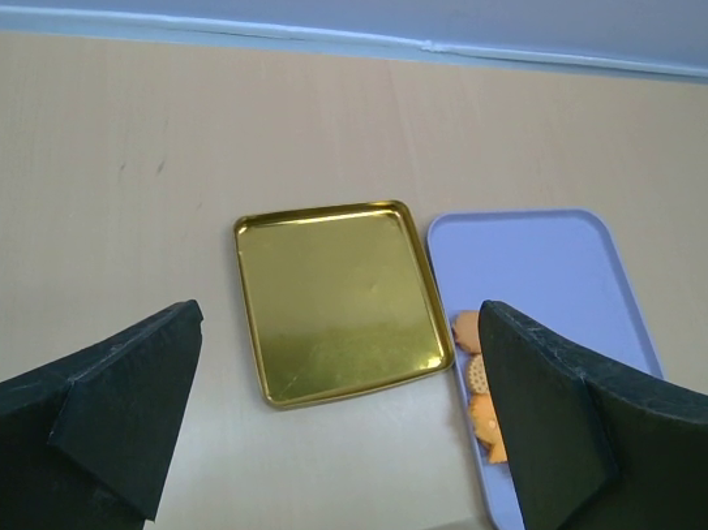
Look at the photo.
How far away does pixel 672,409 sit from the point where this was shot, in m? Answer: 0.068 m.
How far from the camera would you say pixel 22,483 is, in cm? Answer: The depth is 7.4 cm.
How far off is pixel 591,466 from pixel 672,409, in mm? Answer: I'd say 19 mm.
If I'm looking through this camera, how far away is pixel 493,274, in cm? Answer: Around 51.2 cm.
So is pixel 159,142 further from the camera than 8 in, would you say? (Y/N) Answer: Y.
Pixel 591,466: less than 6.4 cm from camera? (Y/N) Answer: N.
